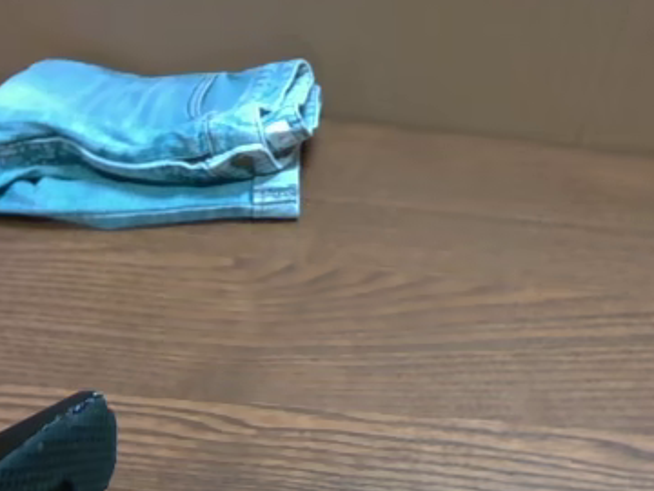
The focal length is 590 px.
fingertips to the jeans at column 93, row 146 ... 0.388 m
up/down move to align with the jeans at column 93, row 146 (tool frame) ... 0.062 m down
